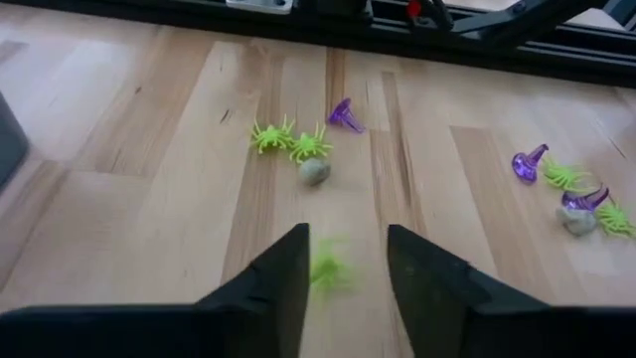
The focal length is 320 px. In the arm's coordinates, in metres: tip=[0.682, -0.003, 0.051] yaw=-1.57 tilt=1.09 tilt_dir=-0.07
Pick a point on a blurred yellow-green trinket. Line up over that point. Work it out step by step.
Blurred yellow-green trinket: at (328, 268)
Where the gripper would land: (332, 289)
Offset right in the picture ≈ -0.002 m
Offset up in the picture ≈ 0.009 m
Picture right, in the arm's axes = (cos(yaw), sin(yaw)) = (cos(-1.57), sin(-1.57)) = (0.001, -1.000)
Picture up, in the arm's axes = (-sin(yaw), cos(yaw)) = (1.000, 0.001)
Move = offset right × picture right + offset up × picture up = -0.002 × (0.001, -1.000) + 0.009 × (1.000, 0.001) = (0.009, 0.002) m
New position = tip + move = (0.682, -0.003) + (0.009, 0.002) = (0.691, -0.001) m
Distance to move = √(0.009² + 0.002²) = 0.009 m
Lined up before the move (within 0.02 m)? 0.009 < 0.02, so yes
